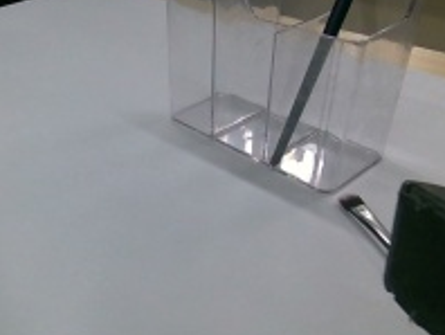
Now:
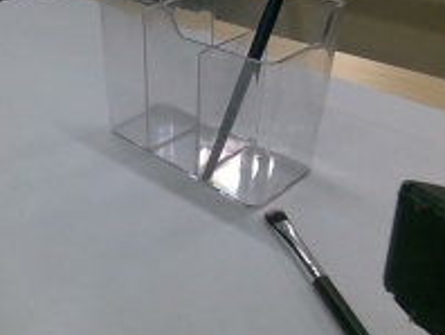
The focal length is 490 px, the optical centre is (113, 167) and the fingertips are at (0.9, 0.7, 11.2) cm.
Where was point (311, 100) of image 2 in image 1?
[389, 82]
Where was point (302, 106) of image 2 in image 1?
[379, 89]
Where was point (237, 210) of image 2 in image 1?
[309, 195]
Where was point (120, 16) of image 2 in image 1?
out of view
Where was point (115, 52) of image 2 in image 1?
[180, 36]
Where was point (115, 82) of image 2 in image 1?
[178, 67]
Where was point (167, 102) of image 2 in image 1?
[228, 90]
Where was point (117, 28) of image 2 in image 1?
[184, 11]
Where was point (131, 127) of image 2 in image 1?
[193, 113]
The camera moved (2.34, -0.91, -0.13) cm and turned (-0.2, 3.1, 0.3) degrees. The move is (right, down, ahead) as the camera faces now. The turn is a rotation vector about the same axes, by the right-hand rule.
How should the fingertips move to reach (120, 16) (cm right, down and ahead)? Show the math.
In image 1: out of view, so can't triangulate
Estimated depth ≈ 28.2 cm
Right of the camera = (x - centre x) · depth / focal length = (120 - 113) · 28.2 / 490 = 0.4 cm
Down from the camera = (y - centre y) · depth / focal length = (16 - 167) · 28.2 / 490 = -8.7 cm
Offset = (right, down, depth) - fingertips = (0.4, -8.7, 28.2) - (0.9, 0.7, 11.2) = (-0.5, -9.4, 17.0) cm
Is that point where the fingertips would close? no
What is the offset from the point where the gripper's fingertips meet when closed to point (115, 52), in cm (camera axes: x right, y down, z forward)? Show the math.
In image 1: (180, 36)
Lens distortion: small
With the camera's turn undone = (180, 36) rotated by (0.2, -3.1, -0.3) degrees = (153, 35)
Parallax in x = 153 - 115 = 38 px
Pixels from centre = 153 - 113 = 40 px
Depth = (focal length · move right - pixels from centre · move ahead) / parallax = (490 · 2.34 - 40 · (-0.13)) / 38 = (1146.6 - (-5.2)) / 38 = 1151.8 / 38 = 30.3 cm
Right of the camera = (x - centre x) · depth / focal length = (115 - 113) · 30.3 / 490 = 0.1 cm
Down from the camera = (y - centre y) · depth / focal length = (52 - 167) · 30.3 / 490 = -7.1 cm
Offset = (right, down, depth) - fingertips = (0.1, -7.1, 30.3) - (0.9, 0.7, 11.2) = (-0.8, -7.8, 19.1) cm
Is that point where the fingertips would close? no
